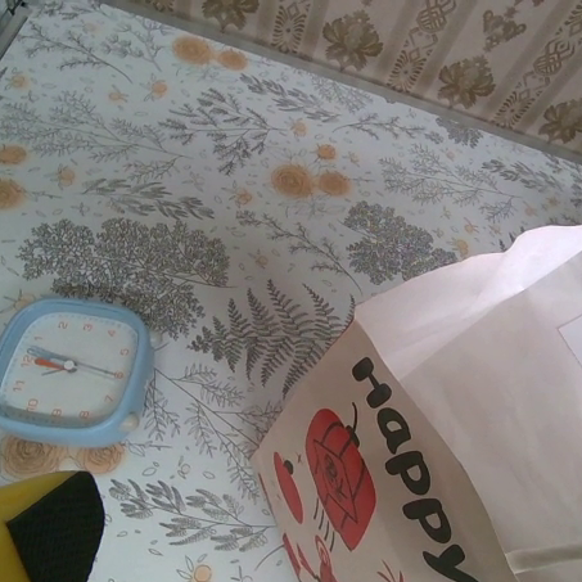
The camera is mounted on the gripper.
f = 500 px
If this photo were rotated 360 degrees, which side would the blue clock be on, left or right?
(1) left
(2) right
(1)

Which way should the wrist shift in the image, left or right, to go from hovering above the word HAPPY to hovering above the blue clock?
(1) left
(2) right
(1)

To make 'the blue clock is ___ the camera than the word HAPPY' false, which would you put in the blank, closer to or farther from?
(1) farther from
(2) closer to
(2)

